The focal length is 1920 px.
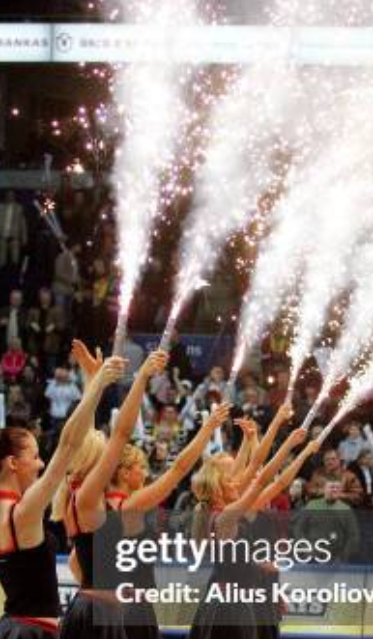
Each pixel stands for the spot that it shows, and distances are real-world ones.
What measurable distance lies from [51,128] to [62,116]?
1158 millimetres

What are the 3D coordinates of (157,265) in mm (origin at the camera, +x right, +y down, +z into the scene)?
(-372, -694, 24730)

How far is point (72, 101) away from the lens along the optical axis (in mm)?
30560

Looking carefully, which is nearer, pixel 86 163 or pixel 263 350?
pixel 263 350

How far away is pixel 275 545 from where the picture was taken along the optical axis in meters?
18.7

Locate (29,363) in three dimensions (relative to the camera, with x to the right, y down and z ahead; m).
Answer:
(-1.85, 0.53, 22.75)

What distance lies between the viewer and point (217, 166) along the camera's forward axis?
21.5 meters

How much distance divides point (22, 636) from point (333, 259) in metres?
13.7

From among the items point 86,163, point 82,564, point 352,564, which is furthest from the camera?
point 86,163

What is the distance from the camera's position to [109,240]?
2493 centimetres

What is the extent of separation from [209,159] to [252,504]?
34.5ft

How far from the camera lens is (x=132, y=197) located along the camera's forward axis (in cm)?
1638

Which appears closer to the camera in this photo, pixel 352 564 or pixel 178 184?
pixel 352 564

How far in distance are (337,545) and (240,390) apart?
2.93 meters

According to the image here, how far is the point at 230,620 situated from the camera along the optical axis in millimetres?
11235

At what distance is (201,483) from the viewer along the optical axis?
1103 cm

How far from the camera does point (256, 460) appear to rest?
11.4m

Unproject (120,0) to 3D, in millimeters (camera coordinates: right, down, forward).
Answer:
(-856, -4158, 25225)

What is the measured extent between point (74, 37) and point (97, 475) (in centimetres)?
1851

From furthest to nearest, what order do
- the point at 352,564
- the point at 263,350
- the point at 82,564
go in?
the point at 263,350 → the point at 352,564 → the point at 82,564

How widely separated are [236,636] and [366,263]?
9748 millimetres

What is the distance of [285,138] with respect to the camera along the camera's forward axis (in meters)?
21.0

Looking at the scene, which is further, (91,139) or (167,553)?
(91,139)
